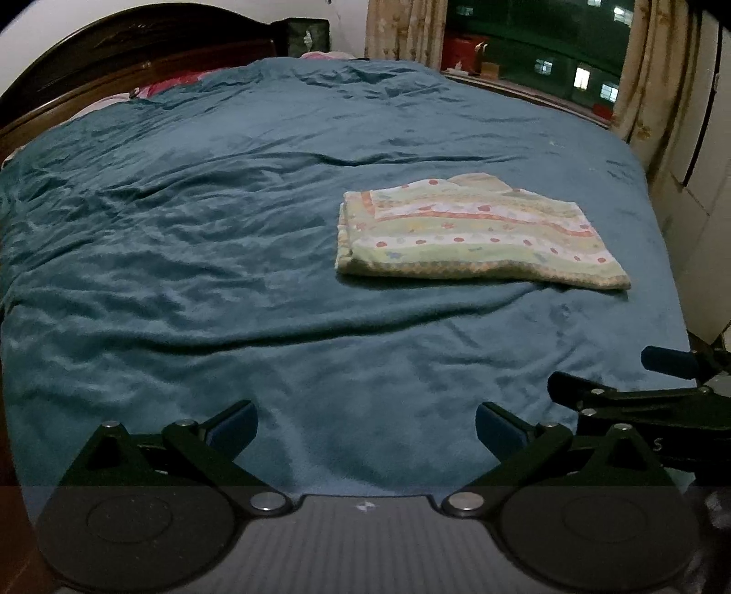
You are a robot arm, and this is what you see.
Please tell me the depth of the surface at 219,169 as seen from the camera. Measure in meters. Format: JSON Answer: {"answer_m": 0.476}
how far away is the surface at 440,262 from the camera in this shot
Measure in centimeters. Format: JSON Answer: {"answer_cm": 29.0}
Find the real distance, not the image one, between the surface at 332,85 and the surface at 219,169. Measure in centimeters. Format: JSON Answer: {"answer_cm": 97.6}
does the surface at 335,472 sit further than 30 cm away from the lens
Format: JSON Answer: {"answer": false}
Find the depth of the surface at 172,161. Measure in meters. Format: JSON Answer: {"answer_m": 0.561}
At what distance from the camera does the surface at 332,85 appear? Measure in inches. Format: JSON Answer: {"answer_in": 44.7}
